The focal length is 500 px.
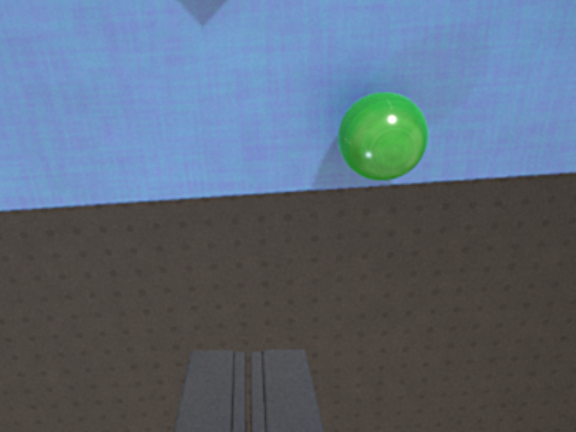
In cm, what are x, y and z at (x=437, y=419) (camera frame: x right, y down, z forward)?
(40.8, 56.2, 142.5)

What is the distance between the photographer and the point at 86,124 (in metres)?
0.316

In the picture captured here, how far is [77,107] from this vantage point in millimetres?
311

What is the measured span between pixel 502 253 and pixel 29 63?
3.632 feet

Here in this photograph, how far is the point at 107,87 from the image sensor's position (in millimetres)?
307

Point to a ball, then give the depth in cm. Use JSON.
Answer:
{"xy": [383, 135], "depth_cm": 28.5}

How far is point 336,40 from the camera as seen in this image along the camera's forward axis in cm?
30.8

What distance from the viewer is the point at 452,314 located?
125.0 centimetres

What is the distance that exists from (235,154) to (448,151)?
14.7 centimetres

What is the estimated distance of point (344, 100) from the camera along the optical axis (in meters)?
0.326

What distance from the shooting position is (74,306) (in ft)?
3.736

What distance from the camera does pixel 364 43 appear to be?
0.310 meters

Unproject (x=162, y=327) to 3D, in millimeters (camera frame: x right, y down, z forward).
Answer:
(-304, 269, 1191)
